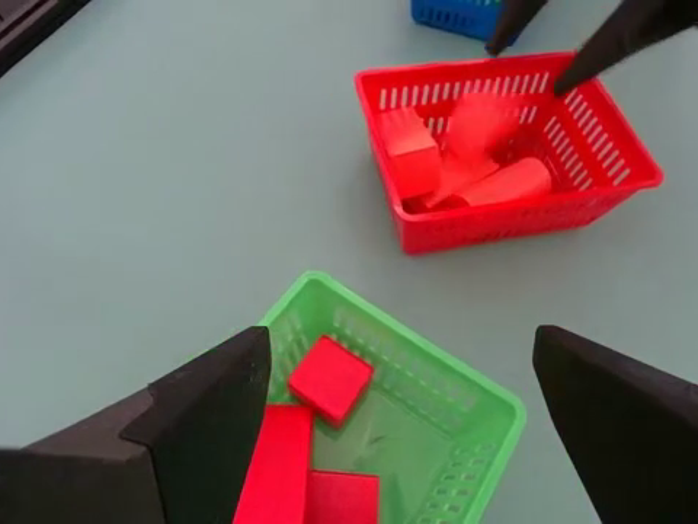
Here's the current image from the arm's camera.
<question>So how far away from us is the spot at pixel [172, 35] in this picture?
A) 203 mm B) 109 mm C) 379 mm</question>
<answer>C) 379 mm</answer>
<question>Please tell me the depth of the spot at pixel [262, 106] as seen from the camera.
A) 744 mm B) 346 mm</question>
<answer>B) 346 mm</answer>
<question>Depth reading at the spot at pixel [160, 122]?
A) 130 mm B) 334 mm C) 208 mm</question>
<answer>B) 334 mm</answer>
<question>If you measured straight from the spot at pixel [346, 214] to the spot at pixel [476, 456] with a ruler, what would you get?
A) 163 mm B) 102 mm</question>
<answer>A) 163 mm</answer>
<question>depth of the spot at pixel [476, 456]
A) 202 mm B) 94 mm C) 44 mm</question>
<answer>A) 202 mm</answer>
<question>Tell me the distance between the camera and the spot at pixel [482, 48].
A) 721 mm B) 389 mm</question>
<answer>B) 389 mm</answer>
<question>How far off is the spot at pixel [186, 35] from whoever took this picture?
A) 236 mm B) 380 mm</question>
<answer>B) 380 mm</answer>
